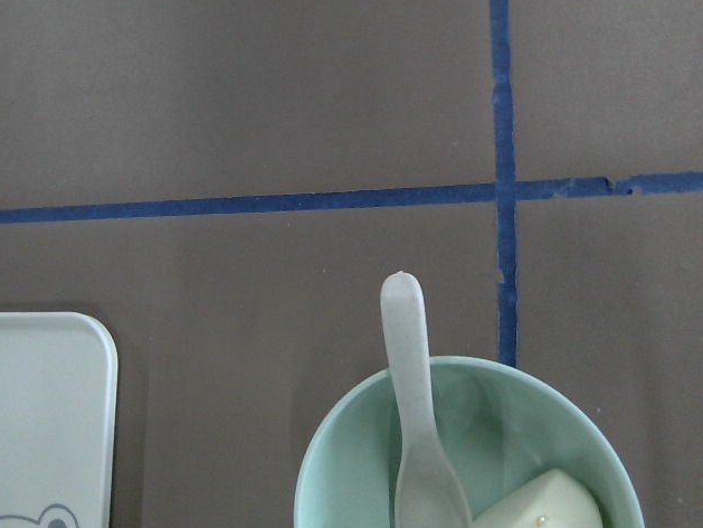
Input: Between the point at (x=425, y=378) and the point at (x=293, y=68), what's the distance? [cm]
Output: They're about 20.0 cm apart.
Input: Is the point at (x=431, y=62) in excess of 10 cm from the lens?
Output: yep
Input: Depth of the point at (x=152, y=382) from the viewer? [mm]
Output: The depth is 314 mm.
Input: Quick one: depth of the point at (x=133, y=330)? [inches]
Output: Depth: 12.6 in.
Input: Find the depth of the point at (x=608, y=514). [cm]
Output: The camera is 21.1 cm from the point at (x=608, y=514).
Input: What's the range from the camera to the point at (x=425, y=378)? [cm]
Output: About 22.8 cm.
